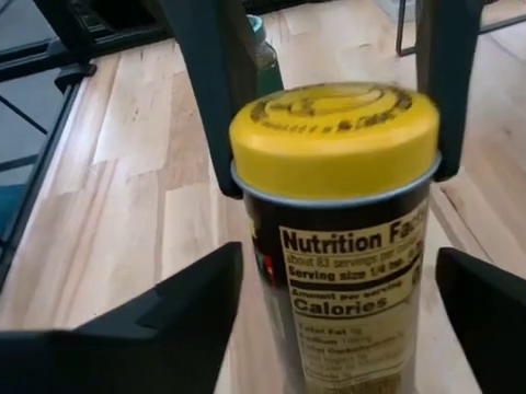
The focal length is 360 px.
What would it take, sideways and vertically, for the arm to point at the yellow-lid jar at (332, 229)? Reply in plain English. 0.6 centimeters to the left and 2.5 centimeters up, then it's aligned.
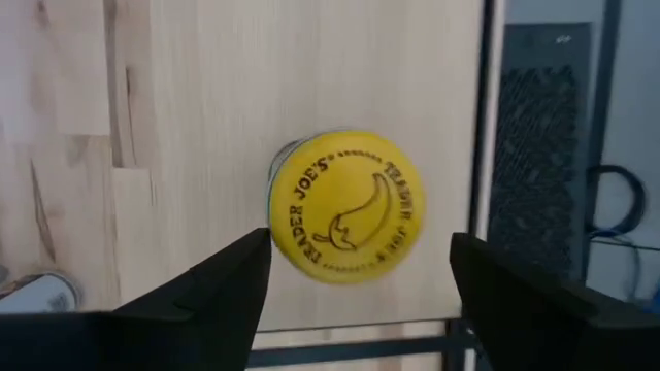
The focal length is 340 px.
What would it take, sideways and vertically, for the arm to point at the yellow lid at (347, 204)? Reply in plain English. 0.6 centimeters to the left and 1.8 centimeters up, then it's aligned.
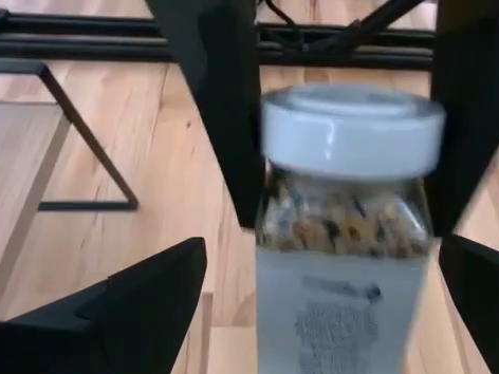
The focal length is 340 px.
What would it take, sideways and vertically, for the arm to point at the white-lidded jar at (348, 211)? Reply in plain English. 0.2 centimeters to the right and 2.6 centimeters up, then it's aligned.
